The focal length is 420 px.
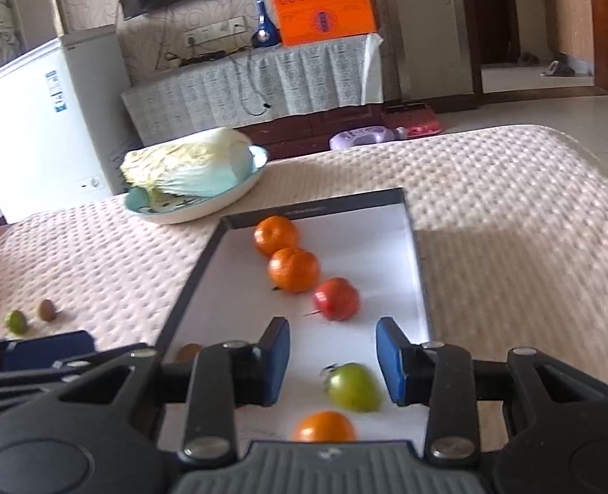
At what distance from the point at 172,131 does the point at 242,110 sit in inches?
14.81

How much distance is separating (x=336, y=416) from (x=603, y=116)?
2310 millimetres

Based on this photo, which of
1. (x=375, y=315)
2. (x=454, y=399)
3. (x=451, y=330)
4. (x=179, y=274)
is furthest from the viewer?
(x=179, y=274)

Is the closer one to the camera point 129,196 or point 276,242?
point 276,242

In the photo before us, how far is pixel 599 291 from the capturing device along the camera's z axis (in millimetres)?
248

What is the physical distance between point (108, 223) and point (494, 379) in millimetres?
579

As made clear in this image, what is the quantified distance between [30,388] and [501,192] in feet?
1.375

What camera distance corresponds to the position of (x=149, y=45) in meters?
2.026

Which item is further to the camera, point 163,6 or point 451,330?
point 163,6

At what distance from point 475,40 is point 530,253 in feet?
6.558

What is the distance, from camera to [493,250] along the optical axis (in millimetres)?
322

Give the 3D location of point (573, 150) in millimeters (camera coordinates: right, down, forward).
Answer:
(335, -118, 434)

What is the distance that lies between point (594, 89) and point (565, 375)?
9.107 ft

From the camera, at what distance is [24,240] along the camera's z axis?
1.940ft

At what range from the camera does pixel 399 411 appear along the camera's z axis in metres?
0.219

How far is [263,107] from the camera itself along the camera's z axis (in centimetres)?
177.4

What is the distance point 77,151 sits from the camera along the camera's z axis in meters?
1.732

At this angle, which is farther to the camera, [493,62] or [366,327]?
[493,62]

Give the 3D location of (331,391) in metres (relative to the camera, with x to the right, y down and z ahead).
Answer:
(0.014, 0.080, 0.223)

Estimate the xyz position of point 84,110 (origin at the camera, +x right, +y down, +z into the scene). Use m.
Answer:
(-1.008, -0.601, 1.641)

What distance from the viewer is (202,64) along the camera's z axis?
71.41 inches

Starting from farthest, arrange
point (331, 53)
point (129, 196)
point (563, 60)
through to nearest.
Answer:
point (563, 60) → point (331, 53) → point (129, 196)

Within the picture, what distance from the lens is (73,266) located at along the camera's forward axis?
18.70 inches
